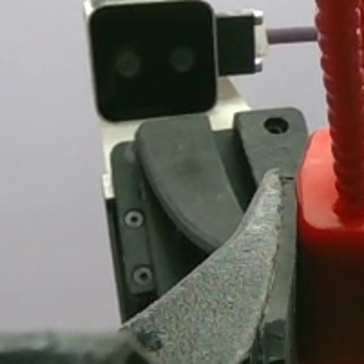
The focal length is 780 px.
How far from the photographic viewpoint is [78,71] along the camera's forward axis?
874 millimetres

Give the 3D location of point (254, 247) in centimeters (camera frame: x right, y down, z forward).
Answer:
(1.0, 0.9, 10.8)

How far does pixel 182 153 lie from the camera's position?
240mm

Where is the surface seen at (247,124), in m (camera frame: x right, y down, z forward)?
(0.021, -0.018, 0.248)

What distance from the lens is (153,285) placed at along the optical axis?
23.7cm

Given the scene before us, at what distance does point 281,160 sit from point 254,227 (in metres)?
0.128

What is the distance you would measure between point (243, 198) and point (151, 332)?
160 mm

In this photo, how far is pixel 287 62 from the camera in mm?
830

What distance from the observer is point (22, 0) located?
89.1 centimetres

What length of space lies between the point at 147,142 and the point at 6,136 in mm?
659

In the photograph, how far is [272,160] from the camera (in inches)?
9.53

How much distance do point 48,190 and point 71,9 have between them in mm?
195

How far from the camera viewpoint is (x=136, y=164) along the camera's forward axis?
24.9 centimetres

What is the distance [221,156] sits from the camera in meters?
0.253

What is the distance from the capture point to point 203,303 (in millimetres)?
91

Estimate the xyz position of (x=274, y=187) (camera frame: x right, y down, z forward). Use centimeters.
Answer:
(1.6, 0.1, 13.4)
